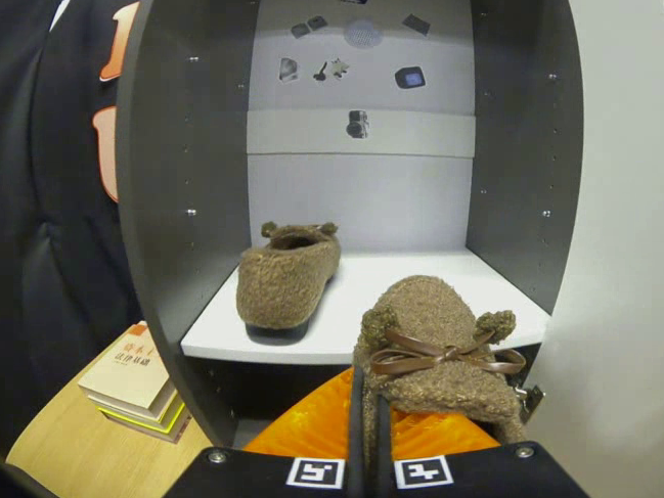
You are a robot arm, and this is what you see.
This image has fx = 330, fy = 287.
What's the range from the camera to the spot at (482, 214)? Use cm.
Approx. 42.7 centimeters.
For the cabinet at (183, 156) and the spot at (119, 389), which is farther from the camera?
The spot at (119, 389).
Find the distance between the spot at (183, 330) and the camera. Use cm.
Approx. 26.1 centimeters.
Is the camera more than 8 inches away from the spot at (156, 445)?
Yes.
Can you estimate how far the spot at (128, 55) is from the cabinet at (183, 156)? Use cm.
Approx. 11.8 centimeters.
